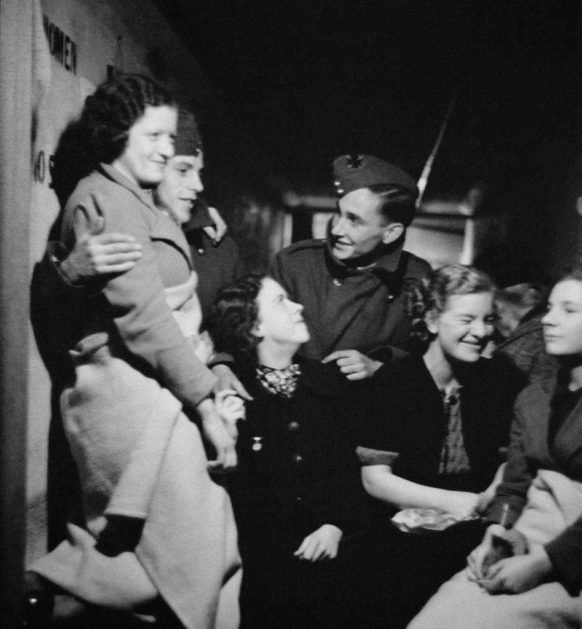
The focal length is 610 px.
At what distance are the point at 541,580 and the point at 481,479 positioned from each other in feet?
0.91

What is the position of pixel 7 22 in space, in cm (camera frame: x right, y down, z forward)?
(-67, -69, 145)

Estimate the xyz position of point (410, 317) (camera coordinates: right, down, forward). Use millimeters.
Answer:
(337, 8, 1729)

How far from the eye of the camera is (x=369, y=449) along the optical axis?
1702 mm

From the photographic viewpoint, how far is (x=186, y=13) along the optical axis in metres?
1.86

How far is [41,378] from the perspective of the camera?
5.59ft

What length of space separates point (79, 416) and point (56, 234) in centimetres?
50

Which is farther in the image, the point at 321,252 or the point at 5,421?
the point at 321,252

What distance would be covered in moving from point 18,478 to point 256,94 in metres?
1.30

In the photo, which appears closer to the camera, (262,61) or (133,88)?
(133,88)

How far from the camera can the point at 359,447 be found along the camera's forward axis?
5.60ft

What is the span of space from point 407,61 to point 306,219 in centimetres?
55

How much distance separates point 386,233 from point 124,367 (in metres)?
0.80

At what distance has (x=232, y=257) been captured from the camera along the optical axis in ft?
6.08

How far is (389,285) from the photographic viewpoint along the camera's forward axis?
5.75ft

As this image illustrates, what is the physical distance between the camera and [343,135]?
71.7 inches

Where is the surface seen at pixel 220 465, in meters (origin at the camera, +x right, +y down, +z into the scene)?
(-0.18, 0.39, 1.58)

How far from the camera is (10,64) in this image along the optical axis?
1.46 m

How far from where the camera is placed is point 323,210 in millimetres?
1784

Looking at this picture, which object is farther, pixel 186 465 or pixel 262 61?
pixel 262 61

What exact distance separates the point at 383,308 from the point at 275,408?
0.42 metres
